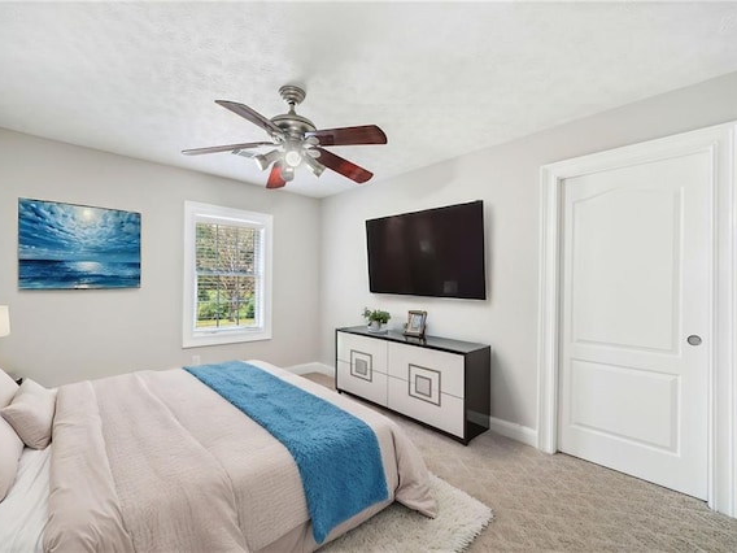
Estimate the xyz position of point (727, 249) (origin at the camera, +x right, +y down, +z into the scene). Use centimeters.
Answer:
(210, -16, 215)

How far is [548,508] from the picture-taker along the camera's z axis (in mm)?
2132

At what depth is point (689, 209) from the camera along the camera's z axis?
7.64ft

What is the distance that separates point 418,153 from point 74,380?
3869mm

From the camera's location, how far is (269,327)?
4.61 m

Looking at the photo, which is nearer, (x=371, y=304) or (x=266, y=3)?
(x=266, y=3)

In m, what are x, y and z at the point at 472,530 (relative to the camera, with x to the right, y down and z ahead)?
(0.55, 1.35, 1.90)

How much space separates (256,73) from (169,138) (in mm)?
1409

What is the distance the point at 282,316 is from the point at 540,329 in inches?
125

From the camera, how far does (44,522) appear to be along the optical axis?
3.78 ft

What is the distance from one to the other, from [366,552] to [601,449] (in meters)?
1.94

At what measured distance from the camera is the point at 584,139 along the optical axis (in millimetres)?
2732

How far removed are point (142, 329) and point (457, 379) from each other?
316 centimetres

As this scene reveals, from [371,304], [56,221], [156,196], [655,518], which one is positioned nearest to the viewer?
[655,518]

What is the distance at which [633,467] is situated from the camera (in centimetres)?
251

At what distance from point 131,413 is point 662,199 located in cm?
357

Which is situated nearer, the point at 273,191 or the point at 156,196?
the point at 156,196

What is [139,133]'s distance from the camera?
2908 millimetres

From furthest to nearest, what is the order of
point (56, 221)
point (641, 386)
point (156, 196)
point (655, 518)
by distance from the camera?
point (156, 196) → point (56, 221) → point (641, 386) → point (655, 518)

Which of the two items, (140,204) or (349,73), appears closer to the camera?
(349,73)

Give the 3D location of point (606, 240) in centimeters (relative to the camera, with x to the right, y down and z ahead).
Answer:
(174, -26, 267)

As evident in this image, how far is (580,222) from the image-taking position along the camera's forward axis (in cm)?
279

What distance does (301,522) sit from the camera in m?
1.56
